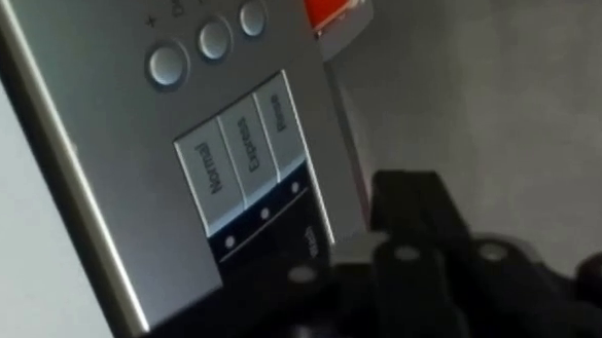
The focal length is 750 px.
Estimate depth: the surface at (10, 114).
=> Roughly 0.155 metres.
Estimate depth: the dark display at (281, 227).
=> Roughly 0.224 metres.
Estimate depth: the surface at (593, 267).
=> Roughly 0.125 metres.
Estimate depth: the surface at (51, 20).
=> Roughly 0.160 metres.
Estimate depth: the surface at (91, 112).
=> Roughly 0.169 metres.
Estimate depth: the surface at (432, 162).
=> Roughly 1.066 metres.
